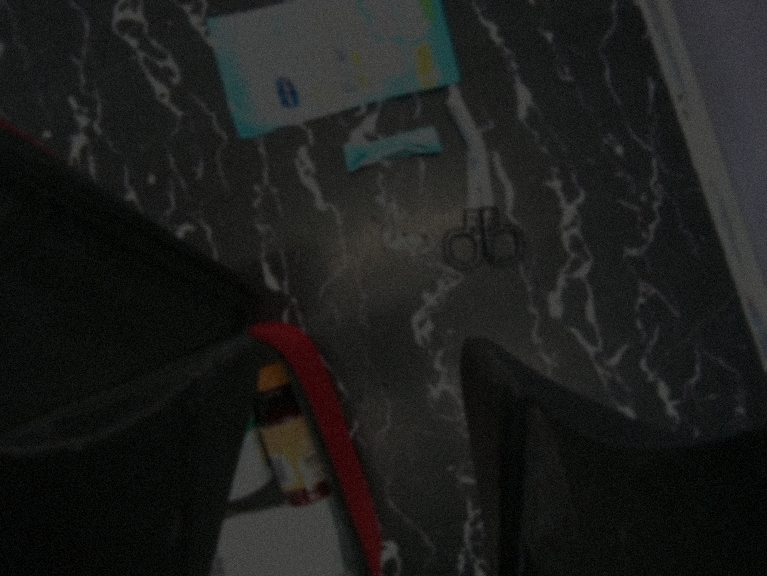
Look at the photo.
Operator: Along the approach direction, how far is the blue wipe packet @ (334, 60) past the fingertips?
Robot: 277 millimeters
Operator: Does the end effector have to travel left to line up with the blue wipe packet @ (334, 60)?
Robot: yes
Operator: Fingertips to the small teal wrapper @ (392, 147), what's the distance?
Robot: 247 millimeters
